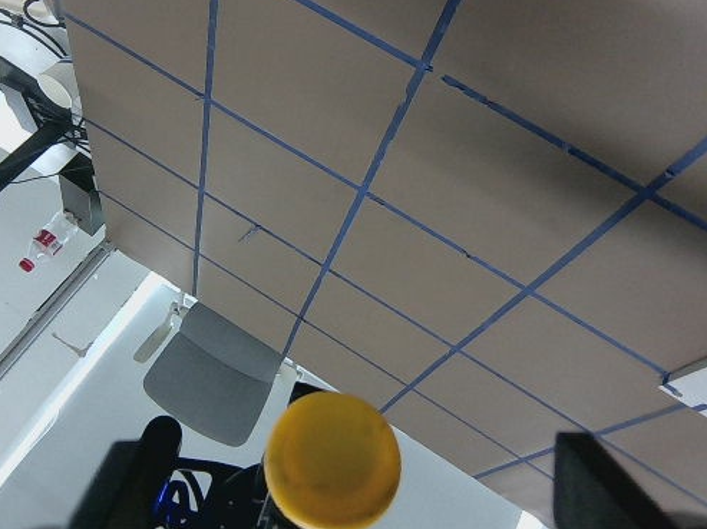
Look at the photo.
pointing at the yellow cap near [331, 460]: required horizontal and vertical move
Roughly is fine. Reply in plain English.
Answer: The move is 0 centimetres to the left and 3 centimetres down.
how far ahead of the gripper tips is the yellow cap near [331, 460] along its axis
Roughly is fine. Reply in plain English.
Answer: Roughly 5 centimetres.
